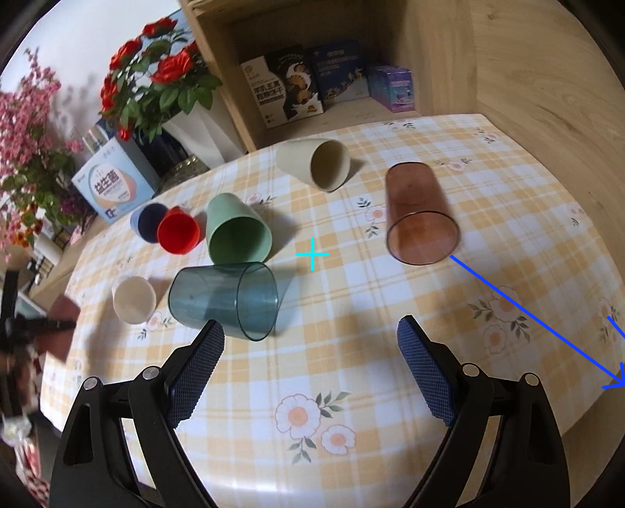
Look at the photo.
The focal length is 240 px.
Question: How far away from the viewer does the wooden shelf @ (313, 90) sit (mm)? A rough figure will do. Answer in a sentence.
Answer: The depth is 544 millimeters.

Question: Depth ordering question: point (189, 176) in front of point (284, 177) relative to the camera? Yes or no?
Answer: No.

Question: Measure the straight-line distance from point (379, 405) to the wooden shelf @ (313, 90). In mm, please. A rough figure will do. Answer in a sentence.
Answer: My estimate is 695 millimeters.

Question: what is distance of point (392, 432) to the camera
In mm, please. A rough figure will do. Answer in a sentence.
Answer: Its depth is about 141 millimeters.

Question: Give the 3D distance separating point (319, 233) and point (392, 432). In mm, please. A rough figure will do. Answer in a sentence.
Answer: It's about 220 millimeters.

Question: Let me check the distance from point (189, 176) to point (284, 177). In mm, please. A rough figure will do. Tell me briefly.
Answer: Best guess: 383 millimeters.

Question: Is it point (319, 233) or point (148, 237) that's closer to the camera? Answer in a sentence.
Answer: That's point (319, 233).

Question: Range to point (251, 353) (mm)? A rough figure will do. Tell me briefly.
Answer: Roughly 213 millimeters.

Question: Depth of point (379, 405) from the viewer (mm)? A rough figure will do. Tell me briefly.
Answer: Around 157 millimeters.

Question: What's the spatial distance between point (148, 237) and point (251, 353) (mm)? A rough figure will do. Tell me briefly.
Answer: Approximately 289 millimeters.

